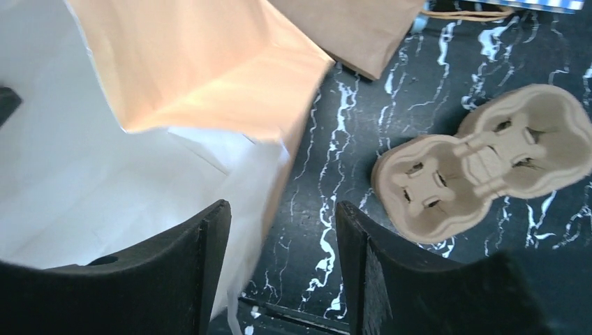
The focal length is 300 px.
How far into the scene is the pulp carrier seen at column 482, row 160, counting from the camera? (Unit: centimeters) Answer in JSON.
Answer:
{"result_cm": 31.1}
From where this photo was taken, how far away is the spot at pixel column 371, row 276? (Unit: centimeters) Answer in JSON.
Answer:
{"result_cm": 8.3}
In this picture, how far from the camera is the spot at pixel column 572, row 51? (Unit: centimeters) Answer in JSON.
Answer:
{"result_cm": 36.4}
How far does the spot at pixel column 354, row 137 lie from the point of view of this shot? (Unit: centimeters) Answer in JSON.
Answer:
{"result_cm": 40.5}
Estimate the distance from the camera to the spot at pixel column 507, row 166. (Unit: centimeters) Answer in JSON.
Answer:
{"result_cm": 34.2}
